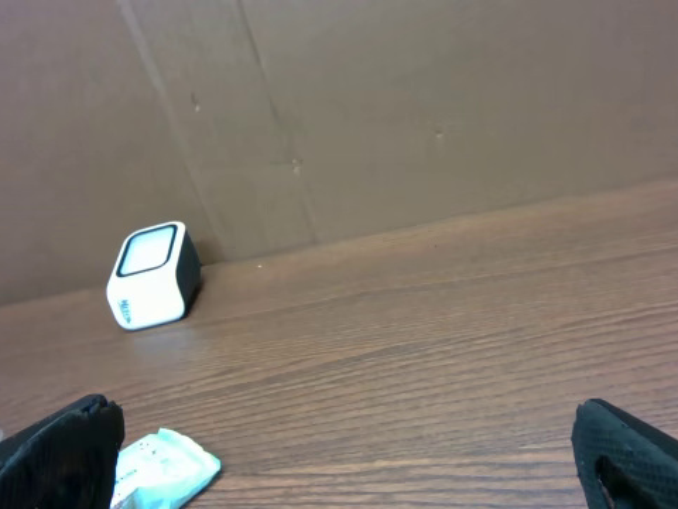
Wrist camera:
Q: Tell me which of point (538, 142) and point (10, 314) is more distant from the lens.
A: Point (10, 314)
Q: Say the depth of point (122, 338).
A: Approx. 56.8 cm
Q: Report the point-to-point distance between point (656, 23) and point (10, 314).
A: Approx. 97.6 cm
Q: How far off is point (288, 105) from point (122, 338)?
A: Approx. 35.4 cm
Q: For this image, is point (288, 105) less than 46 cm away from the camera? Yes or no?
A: No
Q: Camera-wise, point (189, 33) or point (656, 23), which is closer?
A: Point (656, 23)
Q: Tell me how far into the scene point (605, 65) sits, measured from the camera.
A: Approx. 50.5 cm
